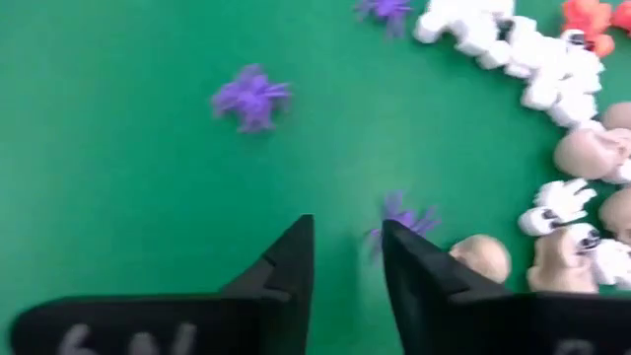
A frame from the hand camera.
- Which side of the gripper, from the camera's view, would an incorrect description put the cream skull figurine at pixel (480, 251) on, right or left?
- Left.
- Annotating this image, I draw a line starting at the gripper and ending at the cream skull figurine. Does it head left or right?
- Right.
